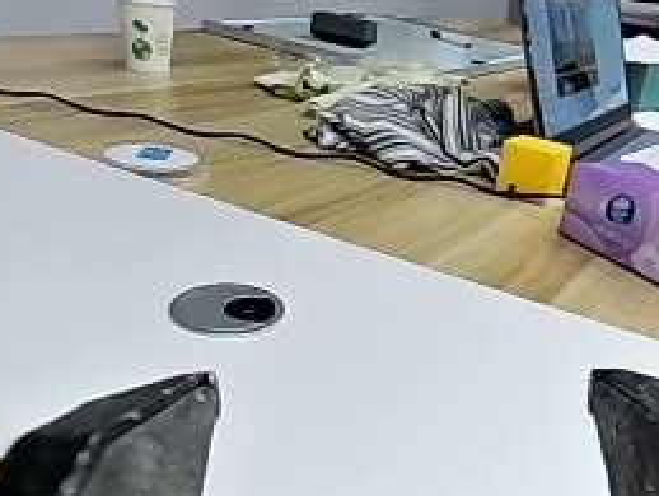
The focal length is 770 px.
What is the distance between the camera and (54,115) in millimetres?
815

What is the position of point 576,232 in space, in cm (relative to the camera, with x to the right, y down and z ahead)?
(19.5, -1.2, 60.6)

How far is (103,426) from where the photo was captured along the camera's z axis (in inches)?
3.05

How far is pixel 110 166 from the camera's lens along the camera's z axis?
0.686 m

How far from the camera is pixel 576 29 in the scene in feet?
2.906

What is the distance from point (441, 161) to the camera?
773 millimetres

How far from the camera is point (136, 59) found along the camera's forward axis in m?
1.062

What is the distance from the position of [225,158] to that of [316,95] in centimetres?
32.3

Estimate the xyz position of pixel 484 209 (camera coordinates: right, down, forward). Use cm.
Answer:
(13.5, -3.3, 67.1)

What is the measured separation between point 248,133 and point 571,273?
40.2 centimetres

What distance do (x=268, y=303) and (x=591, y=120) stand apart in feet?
1.970

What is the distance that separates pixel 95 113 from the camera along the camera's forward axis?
2.750 ft

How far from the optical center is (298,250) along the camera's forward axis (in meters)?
0.513

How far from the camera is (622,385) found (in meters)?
0.092

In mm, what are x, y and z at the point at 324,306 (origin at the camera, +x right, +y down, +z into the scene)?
(-3, 33, 441)
